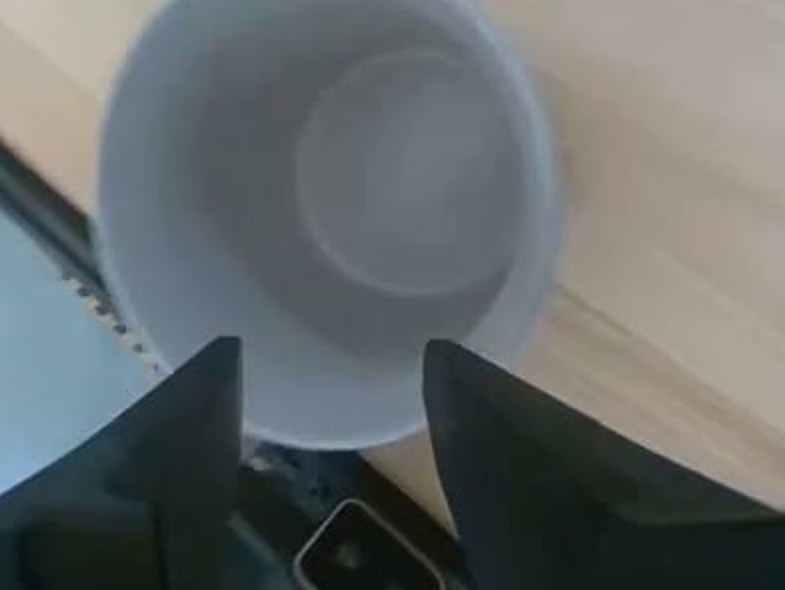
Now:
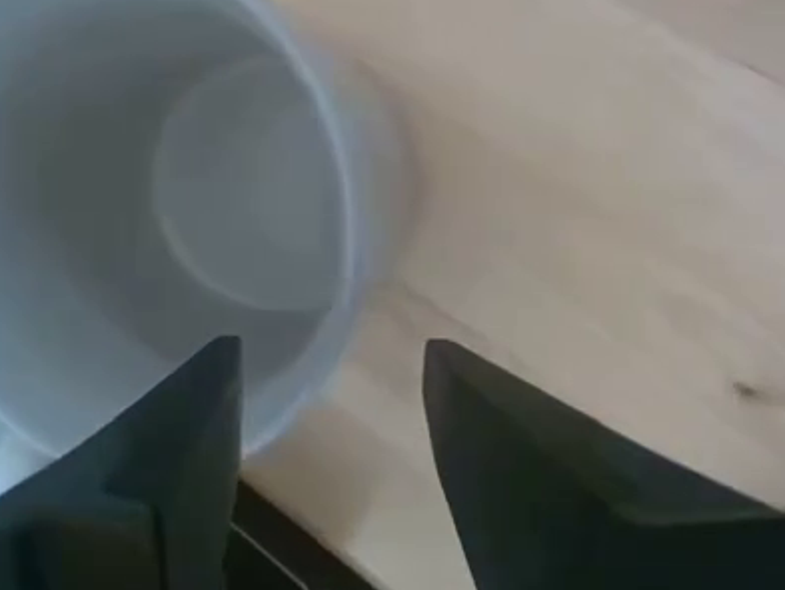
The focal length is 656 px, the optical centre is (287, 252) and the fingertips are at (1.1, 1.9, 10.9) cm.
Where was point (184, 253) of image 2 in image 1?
[325, 243]
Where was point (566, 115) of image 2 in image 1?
[736, 107]
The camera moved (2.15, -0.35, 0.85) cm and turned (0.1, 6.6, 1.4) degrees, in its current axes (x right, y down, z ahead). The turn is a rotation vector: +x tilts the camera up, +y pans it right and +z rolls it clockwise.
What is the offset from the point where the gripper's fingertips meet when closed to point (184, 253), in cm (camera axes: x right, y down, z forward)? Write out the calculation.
In image 1: (325, 243)
Lens distortion: small
Corrected for the turn = (325, 243) rotated by (-0.1, -6.6, -1.4) degrees = (249, 244)
Parallax in x = 249 − 184 = 65 px
Pixels from centre = 249 − 287 = -38 px
Depth = (focal length × move right − pixels from centre × move ahead) ÷ parallax = (656 × 2.15 − (-38) × 0.85) ÷ 65 = (1410.4 − (-32.3)) ÷ 65 = 1442.7 ÷ 65 = 22.2 cm
Right of the camera = (x − centre x) × depth ÷ focal length = (184 − 287) × 22.2 ÷ 656 = -3.5 cm
Down from the camera = (y − centre y) × depth ÷ focal length = (253 − 252) × 22.2 ÷ 656 = 0.0 cm
Offset = (right, down, depth) − fingertips = (-3.5, 0.0, 22.2) − (1.1, 1.9, 10.9) = (-4.6, -1.9, 11.3) cm
Is that point where the fingertips would close? no
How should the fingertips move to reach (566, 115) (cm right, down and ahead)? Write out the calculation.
In image 1: (736, 107)
Lens distortion: small
Corrected for the turn = (736, 107) rotated by (-0.1, -6.6, -1.4) degrees = (629, 109)
Parallax in x = 629 − 566 = 63 px
Pixels from centre = 629 − 287 = 342 px
Depth = (focal length × move right − pixels from centre × move ahead) ÷ parallax = (656 × 2.15 − 342 × 0.85) ÷ 63 = (1410.4 − 290.7) ÷ 63 = 1119.7 ÷ 63 = 17.8 cm
Right of the camera = (x − centre x) × depth ÷ focal length = (566 − 287) × 17.8 ÷ 656 = 7.6 cm
Down from the camera = (y − centre y) × depth ÷ focal length = (115 − 252) × 17.8 ÷ 656 = -3.7 cm
Offset = (right, down, depth) − fingertips = (7.6, -3.7, 17.8) − (1.1, 1.9, 10.9) = (6.5, -5.6, 6.9) cm
Is that point where the fingertips would close? no
